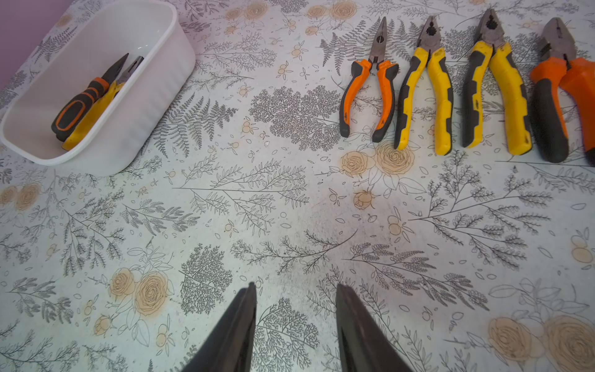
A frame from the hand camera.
- Question for the scene: gripper goes 0.51 meters ahead in its facing direction — is the orange-handled pliers at (360,67) still beyond it? Yes or no?
- No
- So if I just push forward from here, do I pass within 0.05 meters of the orange-handled pliers at (360,67)? Yes or no?
- No
